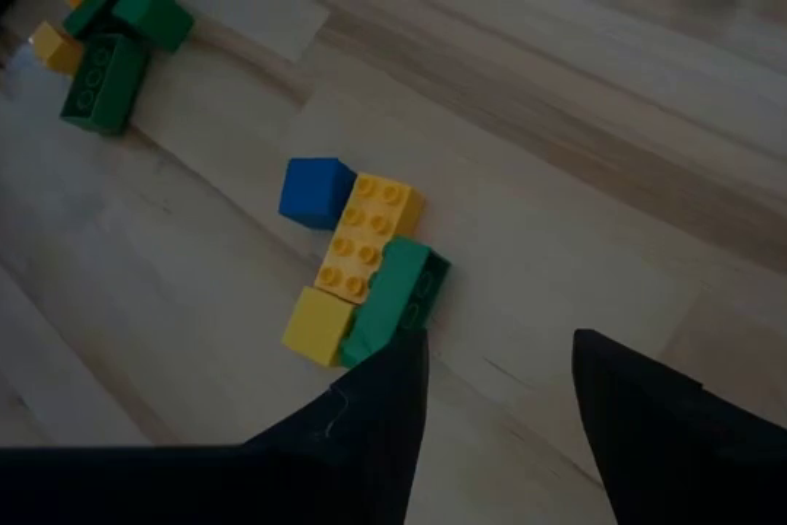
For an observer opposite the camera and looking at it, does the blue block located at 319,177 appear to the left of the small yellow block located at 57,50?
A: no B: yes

B

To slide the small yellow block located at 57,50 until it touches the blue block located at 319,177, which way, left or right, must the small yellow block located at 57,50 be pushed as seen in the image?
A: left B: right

B

